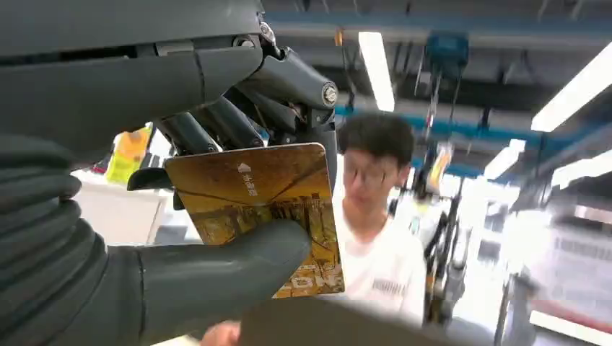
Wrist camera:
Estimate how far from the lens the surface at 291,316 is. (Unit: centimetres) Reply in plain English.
The photo places the surface at 291,316 at a depth of 27.2 centimetres.

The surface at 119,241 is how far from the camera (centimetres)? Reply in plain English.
Relative to the camera, the surface at 119,241 sits at a depth of 57.5 centimetres.

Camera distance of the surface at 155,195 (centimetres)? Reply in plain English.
The surface at 155,195 has a depth from the camera of 61.3 centimetres.

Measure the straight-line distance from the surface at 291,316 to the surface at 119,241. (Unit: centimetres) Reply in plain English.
The estimated distance from the surface at 119,241 to the surface at 291,316 is 45.7 centimetres.

